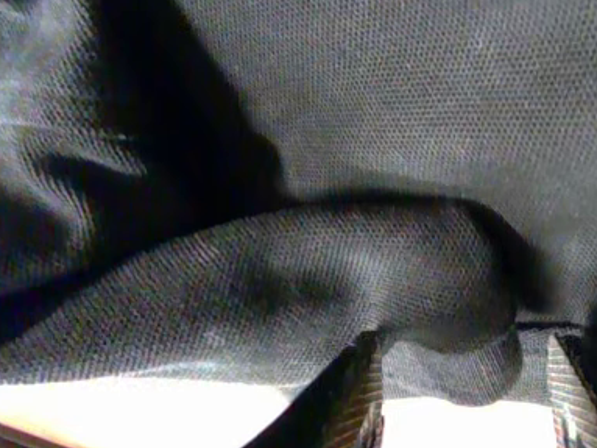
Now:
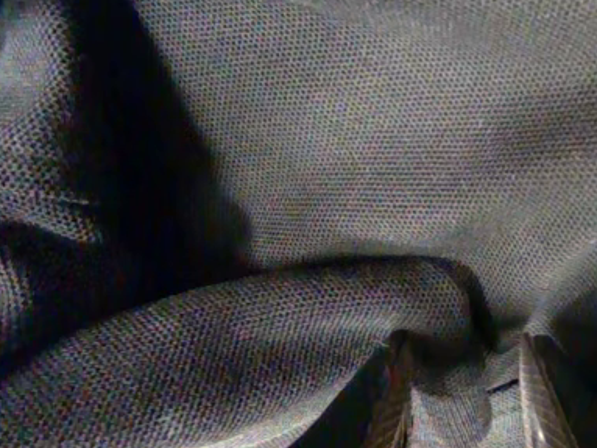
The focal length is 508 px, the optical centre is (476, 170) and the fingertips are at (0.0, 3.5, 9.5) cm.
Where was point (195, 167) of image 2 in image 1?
[222, 102]
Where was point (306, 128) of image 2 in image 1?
[311, 58]
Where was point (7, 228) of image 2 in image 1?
[64, 163]
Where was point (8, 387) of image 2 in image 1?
[82, 296]
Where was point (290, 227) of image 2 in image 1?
[314, 158]
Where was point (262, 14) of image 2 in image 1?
out of view
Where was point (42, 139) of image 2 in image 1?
[77, 80]
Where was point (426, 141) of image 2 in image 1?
[427, 65]
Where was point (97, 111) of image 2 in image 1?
[120, 52]
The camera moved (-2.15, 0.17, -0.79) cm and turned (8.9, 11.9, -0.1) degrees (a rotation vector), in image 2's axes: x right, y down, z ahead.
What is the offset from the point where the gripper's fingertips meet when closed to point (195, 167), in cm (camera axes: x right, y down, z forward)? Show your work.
Match in image 1: (222, 102)
Lens distortion: small
With the camera's turn undone = (222, 102) rotated by (-8.9, -11.9, 0.1) degrees = (76, 177)
Shift in x = 76 − 195 = -119 px
Pixels from centre = 76 − 476 = -400 px
Depth = (focal length × move right − pixels from centre × move ahead) / shift = (508 × (-2.15) − (-400) × (-0.79)) / (-119) = (-1092.2 − 316) / (-119) = -1408.2 / (-119) = 11.8 cm
Right of the camera = (x − centre x) × depth / focal length = (195 − 476) × 11.8 / 508 = -6.5 cm
Down from the camera = (y − centre y) × depth / focal length = (167 − 170) × 11.8 / 508 = -0.1 cm
From the fingertips = (right, down, depth) − fingertips = (-6.5, -0.1, 11.8) − (0.0, 3.5, 9.5) = (-6.5, -3.6, 2.3) cm
Between the fingers? no
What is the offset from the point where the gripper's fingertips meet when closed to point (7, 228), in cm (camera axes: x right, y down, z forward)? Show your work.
Match in image 1: (64, 163)
Lens distortion: small
With the camera's turn undone = (64, 163) rotated by (-8.9, -11.9, 0.1) degrees = (-157, 249)
Shift in x = -157 − 7 = -164 px
Pixels from centre = -157 − 476 = -633 px
Depth = (focal length × move right − pixels from centre × move ahead) / shift = (508 × (-2.15) − (-633) × (-0.79)) / (-164) = (-1092.2 − 500.07) / (-164) = -1592.27 / (-164) = 9.7 cm
Right of the camera = (x − centre x) × depth / focal length = (7 − 476) × 9.7 / 508 = -9.0 cm
Down from the camera = (y − centre y) × depth / focal length = (228 − 170) × 9.7 / 508 = 1.1 cm
From the fingertips = (right, down, depth) − fingertips = (-9.0, 1.1, 9.7) − (0.0, 3.5, 9.5) = (-9.0, -2.4, 0.2) cm
Between the fingers? no
